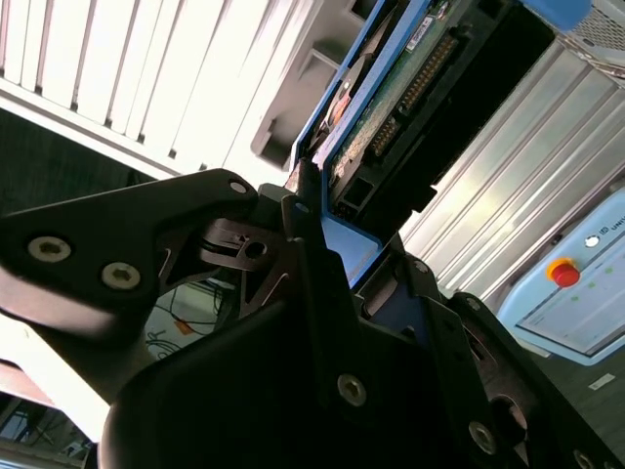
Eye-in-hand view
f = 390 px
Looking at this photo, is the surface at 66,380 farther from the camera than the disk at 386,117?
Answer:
No
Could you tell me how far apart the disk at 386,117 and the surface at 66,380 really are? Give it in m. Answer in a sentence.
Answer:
Measured in 3D, the distance from the disk at 386,117 to the surface at 66,380 is 0.108 meters.
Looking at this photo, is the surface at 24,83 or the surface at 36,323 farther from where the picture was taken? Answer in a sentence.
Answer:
Given the surface at 24,83 and the surface at 36,323, the farther one from the lens is the surface at 24,83.
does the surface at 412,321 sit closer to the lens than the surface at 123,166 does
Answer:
Yes
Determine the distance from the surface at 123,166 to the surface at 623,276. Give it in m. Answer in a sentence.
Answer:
The direct distance between the surface at 123,166 and the surface at 623,276 works out to 1.378 meters.
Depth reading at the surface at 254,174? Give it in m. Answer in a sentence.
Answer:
The picture puts the surface at 254,174 at a depth of 0.480 meters.
